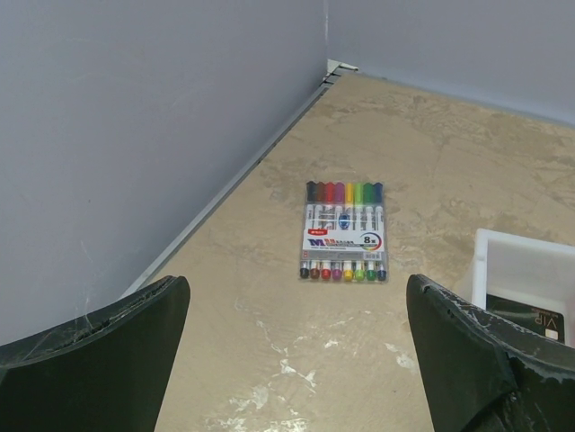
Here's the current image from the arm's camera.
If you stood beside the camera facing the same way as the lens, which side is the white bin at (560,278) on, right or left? right
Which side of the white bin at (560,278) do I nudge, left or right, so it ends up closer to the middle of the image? right
